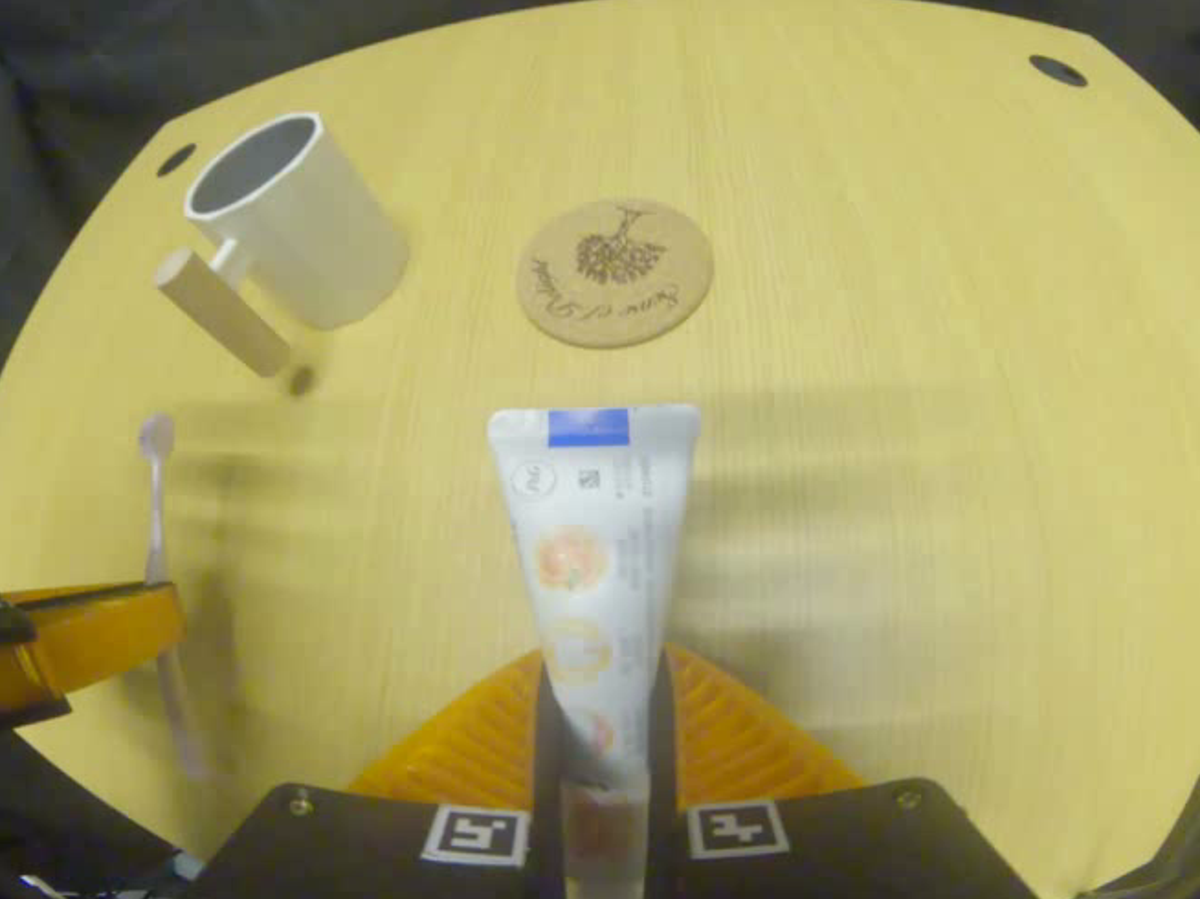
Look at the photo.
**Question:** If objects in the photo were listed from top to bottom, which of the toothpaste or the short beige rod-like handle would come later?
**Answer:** the toothpaste

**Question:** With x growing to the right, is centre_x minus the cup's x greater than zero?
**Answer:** yes

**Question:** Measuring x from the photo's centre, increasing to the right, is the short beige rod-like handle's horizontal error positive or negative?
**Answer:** negative

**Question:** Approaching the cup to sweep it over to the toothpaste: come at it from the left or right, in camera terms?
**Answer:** left

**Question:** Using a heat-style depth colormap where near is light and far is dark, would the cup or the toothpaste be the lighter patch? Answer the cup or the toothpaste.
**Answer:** the toothpaste

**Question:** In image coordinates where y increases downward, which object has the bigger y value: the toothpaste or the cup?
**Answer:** the toothpaste

